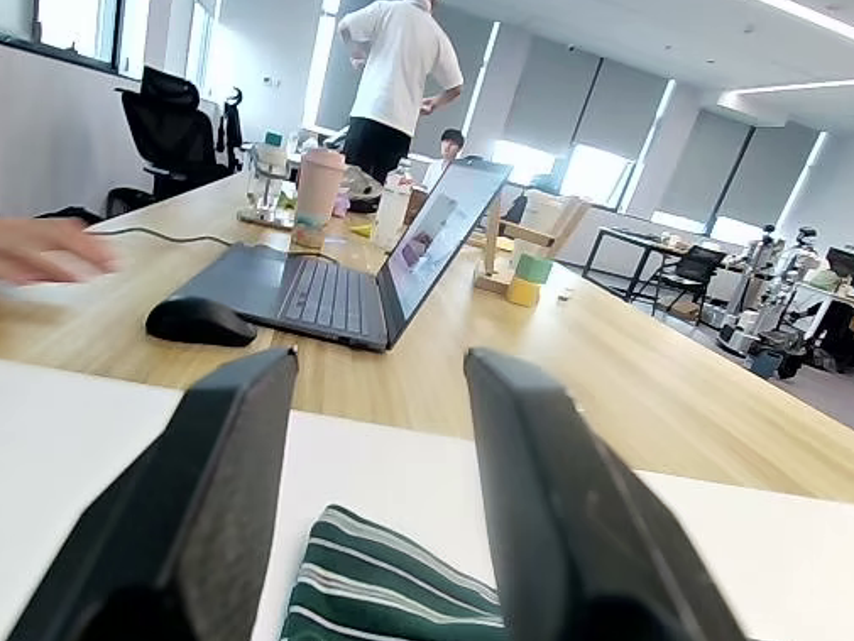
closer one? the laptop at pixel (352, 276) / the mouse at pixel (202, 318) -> the mouse
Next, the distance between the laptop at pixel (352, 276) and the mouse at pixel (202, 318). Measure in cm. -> approx. 34.1 cm
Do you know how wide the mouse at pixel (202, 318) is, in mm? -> approx. 41 mm
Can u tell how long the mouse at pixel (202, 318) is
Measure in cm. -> approx. 9.1 cm
